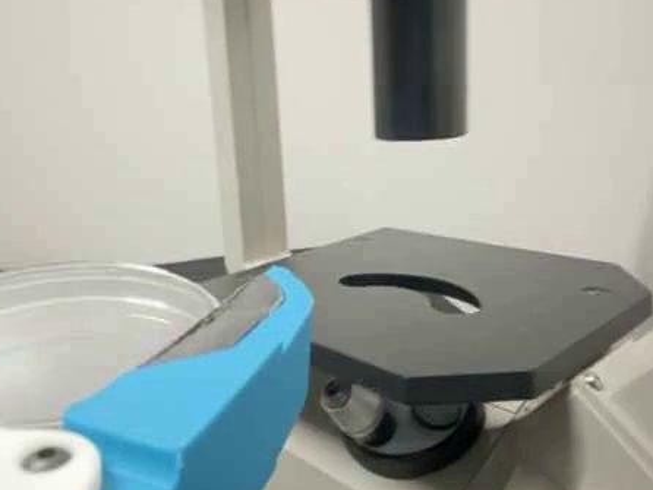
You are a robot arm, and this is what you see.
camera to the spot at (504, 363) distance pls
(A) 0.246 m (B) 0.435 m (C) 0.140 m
(A) 0.246 m
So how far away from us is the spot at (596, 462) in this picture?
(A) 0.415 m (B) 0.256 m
(B) 0.256 m
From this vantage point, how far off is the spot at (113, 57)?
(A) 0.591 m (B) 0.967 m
(B) 0.967 m
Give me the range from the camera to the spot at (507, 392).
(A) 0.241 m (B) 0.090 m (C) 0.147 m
(A) 0.241 m
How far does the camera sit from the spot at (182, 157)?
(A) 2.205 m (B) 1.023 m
(B) 1.023 m
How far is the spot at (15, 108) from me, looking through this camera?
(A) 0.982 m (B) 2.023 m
(A) 0.982 m
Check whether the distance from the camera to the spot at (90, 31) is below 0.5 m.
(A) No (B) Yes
(A) No
